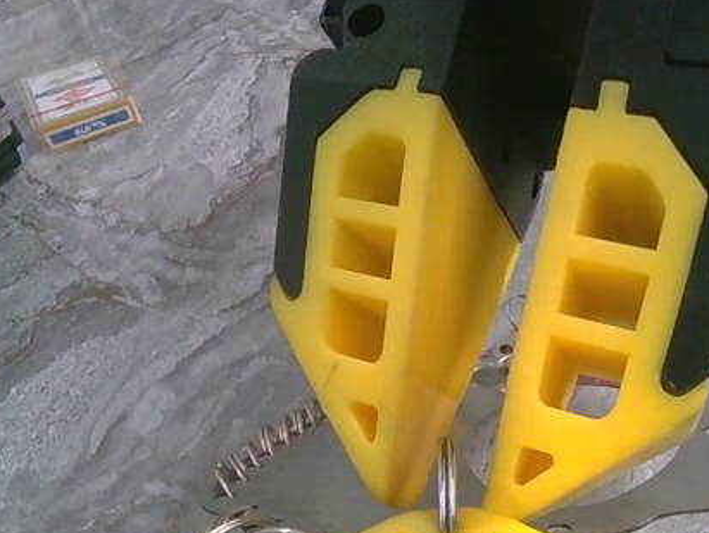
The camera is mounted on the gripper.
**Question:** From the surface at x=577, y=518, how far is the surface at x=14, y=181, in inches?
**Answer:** 14.6 inches

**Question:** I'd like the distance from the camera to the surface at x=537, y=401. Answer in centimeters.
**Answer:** 9.0 centimeters

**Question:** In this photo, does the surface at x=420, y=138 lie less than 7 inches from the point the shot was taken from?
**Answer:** Yes

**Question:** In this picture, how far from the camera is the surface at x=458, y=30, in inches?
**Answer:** 3.9 inches

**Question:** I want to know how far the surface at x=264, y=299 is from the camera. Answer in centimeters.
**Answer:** 31.1 centimeters

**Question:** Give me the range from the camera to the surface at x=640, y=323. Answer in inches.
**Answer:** 3.3 inches

